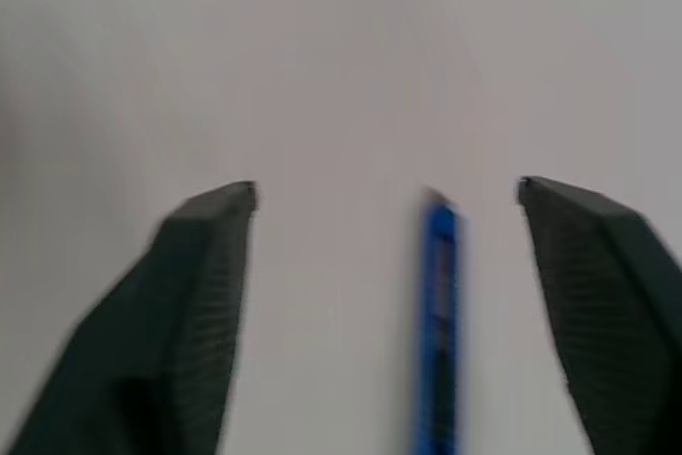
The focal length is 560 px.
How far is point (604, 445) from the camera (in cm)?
7.0
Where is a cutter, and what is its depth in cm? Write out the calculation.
Position in the image: (438, 343)
Endpoints: (419, 344), (460, 344)
Size in the image = 460 − 419 = 41 px
Real size ≈ 1.4 cm
Depth = focal length × real size ÷ size in the image = 560 × 1.4 ÷ 41 = 19.1 cm
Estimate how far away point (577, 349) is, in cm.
7.7
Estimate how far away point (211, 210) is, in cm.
7.9
